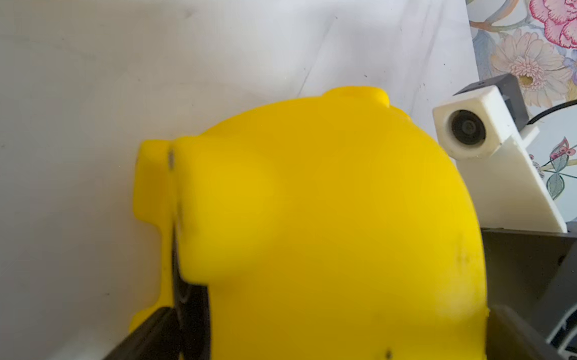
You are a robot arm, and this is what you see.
Query: distance pixel (230,200) and pixel (506,252)
In centimeters, please. Digits only.
Result: 14.7
Query: Work out how far pixel (56,181) is from pixel (515,184). In centimeters, please. Digits only.
Result: 18.5
Query: Compute the norm of the vector from pixel (58,350) to pixel (209,48). In centimeters, please. Digits only.
Result: 10.8
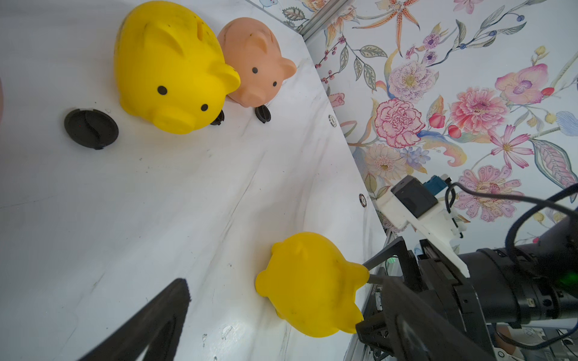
Query: distance pixel (268,99) and pixel (333,340)
In centimeters, please. Digits only.
Result: 37.9
Query: Work out how far pixel (371,25) is from pixel (264,349). In centimeters, please. Digits only.
Result: 80.9
Query: Compute the norm of the vector from pixel (107,226) to pixel (226,56). In centimeters, please. Digits only.
Result: 22.3
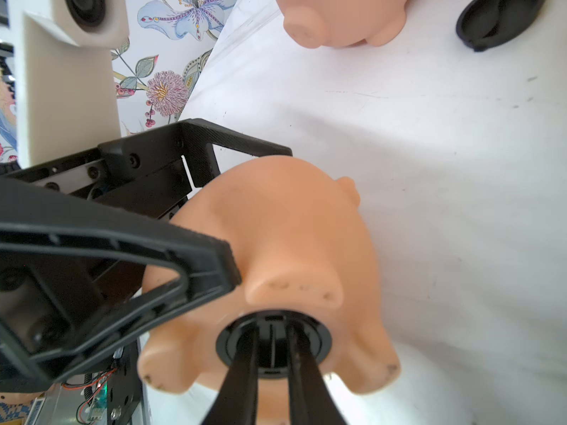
Query: distance pixel (320,222) and pixel (252,311)
In centimeters, please. Digits only.
Result: 3.6
Query: Work out how far pixel (449,279) is from pixel (166,69). In centimeters, please. Digits only.
Result: 59.8
Query: Compute the norm of the vector from pixel (327,21) to pixel (179,26). In centimeters, please. Digits only.
Result: 47.6
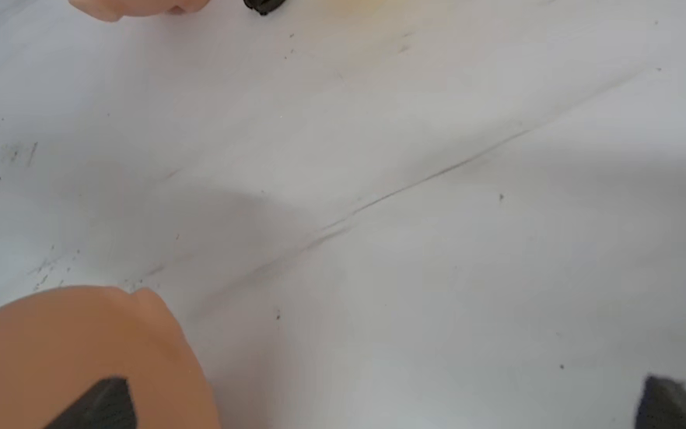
Query: distance pixel (30,195) and pixel (638,110)
In centimeters, please. Digits only.
Result: 40.2
Query: Work out how far pixel (592,275) is from pixel (674,48). In centimeters, please. Digits only.
Result: 8.7
Query: Compute the norm of the vector from pixel (404,419) to pixel (305,355). In centimeters, please. Digits only.
Result: 5.2
